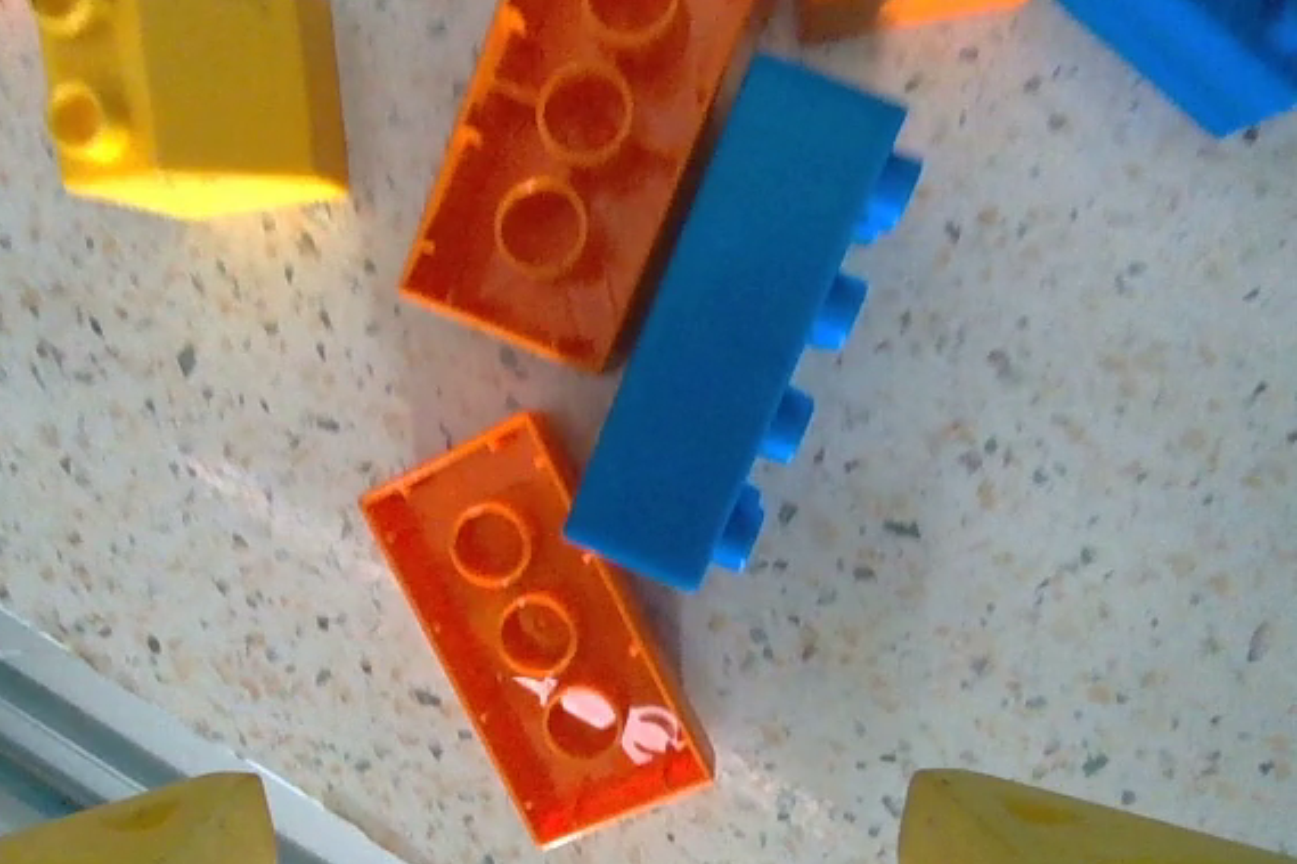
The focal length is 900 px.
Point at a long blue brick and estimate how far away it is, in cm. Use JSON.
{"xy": [739, 318], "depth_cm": 10.9}
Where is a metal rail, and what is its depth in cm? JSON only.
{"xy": [23, 659], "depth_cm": 17.2}
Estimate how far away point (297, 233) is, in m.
0.15
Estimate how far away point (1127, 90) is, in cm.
12.5
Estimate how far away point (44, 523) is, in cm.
16.7
